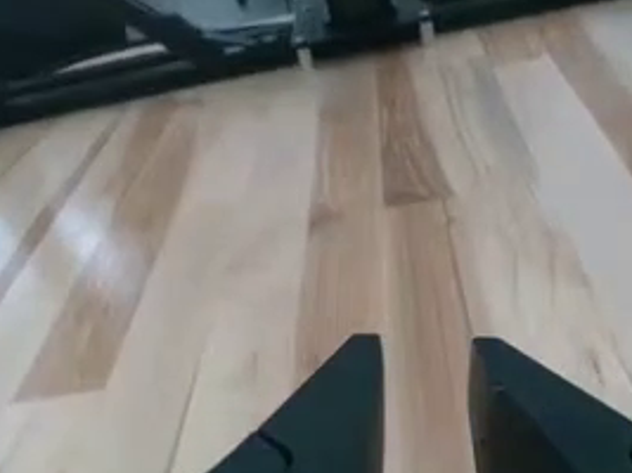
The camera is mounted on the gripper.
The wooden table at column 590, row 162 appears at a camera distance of 16.0 in.
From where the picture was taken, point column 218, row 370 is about 13.2 in away.
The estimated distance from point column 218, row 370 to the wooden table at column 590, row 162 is 8.9 in.
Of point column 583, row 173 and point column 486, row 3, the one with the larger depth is point column 486, row 3.
